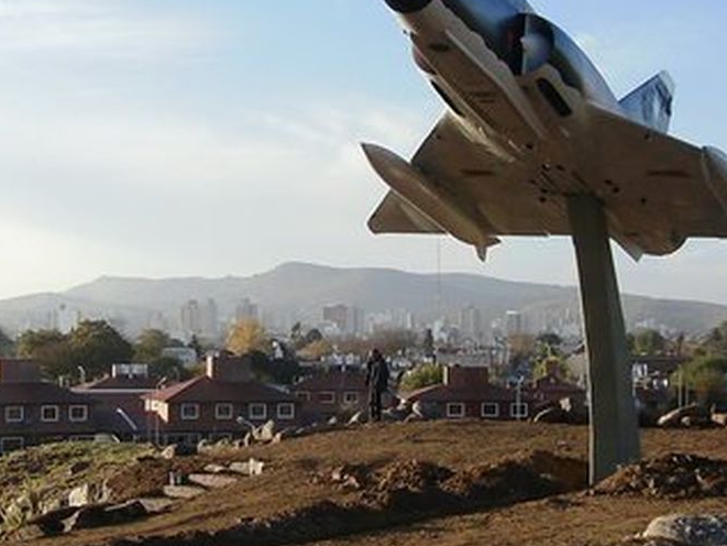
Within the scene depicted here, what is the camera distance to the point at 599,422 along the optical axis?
17.5 metres

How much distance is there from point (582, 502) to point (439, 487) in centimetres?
191

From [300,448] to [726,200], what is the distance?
8.76 meters

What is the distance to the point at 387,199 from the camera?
21.2m

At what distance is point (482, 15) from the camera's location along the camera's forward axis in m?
15.1

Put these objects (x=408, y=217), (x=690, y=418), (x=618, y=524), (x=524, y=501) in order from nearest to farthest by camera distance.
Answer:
(x=618, y=524)
(x=524, y=501)
(x=408, y=217)
(x=690, y=418)

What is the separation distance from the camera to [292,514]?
604 inches

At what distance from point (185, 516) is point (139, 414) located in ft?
135

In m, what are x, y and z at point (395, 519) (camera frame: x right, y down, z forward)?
(0.33, 2.59, 15.74)

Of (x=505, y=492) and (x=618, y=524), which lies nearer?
(x=618, y=524)

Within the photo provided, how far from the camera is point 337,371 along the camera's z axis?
262 ft

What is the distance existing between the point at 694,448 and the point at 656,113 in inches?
209

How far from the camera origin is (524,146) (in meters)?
16.7

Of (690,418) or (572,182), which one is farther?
(690,418)

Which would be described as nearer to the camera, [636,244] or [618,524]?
[618,524]

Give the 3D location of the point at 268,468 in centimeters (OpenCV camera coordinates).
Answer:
(-133, 274, 2085)

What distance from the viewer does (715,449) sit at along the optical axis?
71.1 feet

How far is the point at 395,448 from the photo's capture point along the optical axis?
22.1m

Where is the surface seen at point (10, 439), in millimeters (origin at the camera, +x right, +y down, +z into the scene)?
(-12805, 6047, 53594)

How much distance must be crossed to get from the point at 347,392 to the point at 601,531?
159ft

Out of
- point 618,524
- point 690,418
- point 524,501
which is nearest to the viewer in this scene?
point 618,524

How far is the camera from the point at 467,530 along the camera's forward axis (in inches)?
579

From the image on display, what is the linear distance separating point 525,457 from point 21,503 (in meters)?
8.29
